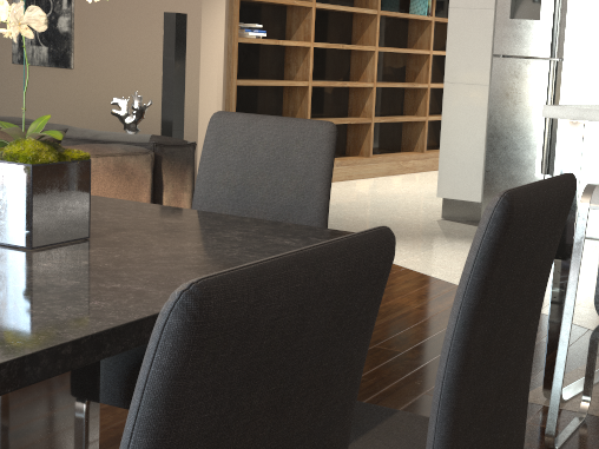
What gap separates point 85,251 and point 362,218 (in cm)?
530

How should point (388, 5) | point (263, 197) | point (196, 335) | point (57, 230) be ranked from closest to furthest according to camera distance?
point (196, 335), point (57, 230), point (263, 197), point (388, 5)

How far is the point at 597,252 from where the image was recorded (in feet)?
20.4

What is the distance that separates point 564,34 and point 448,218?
4.97 feet

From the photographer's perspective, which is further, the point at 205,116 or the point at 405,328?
the point at 205,116

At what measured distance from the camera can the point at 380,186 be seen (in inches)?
347

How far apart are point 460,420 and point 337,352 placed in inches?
19.8

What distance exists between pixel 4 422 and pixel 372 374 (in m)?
1.97

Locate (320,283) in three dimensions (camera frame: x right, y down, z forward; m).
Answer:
(0.02, 0.05, 0.92)

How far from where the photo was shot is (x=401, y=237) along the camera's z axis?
6.45m

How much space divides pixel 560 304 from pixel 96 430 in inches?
70.6

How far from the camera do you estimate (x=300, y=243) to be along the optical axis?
2037 mm

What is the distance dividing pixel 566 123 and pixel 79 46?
5.82 meters

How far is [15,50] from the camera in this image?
29.1 feet

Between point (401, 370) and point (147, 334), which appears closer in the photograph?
point (147, 334)

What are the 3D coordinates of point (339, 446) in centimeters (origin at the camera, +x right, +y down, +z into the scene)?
(4, 23, 109)

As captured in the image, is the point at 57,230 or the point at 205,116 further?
the point at 205,116

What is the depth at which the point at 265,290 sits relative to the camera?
0.84m

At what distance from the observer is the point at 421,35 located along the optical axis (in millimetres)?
9929

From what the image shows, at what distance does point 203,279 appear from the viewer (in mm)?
784

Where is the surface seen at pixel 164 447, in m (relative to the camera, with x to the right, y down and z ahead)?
(-0.10, 0.17, 0.80)

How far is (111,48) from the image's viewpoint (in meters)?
8.16

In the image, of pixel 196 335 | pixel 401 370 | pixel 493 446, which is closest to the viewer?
pixel 196 335
